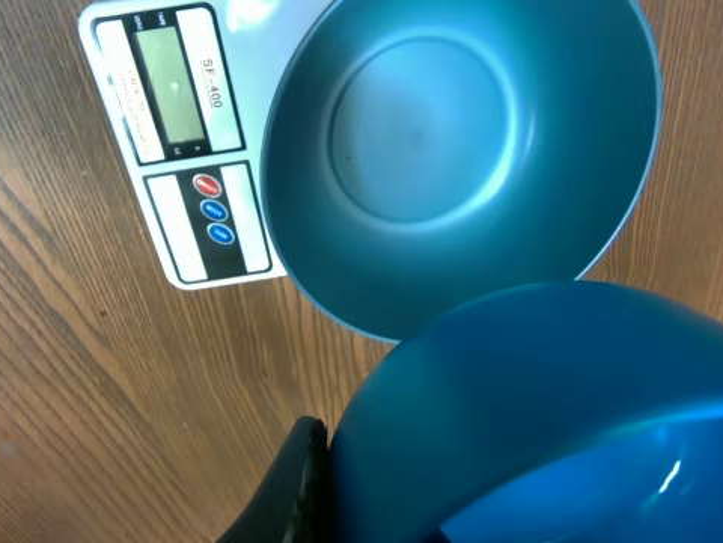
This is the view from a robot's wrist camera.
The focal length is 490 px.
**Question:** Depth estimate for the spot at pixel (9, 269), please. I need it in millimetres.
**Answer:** 270

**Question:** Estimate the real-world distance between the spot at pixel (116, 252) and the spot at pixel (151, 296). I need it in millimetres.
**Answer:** 35

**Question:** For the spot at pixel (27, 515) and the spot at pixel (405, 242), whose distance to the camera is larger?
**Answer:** spot at pixel (27, 515)

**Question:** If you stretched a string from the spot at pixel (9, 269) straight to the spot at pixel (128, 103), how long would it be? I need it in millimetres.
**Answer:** 125

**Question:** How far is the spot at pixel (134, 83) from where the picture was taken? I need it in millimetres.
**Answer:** 227

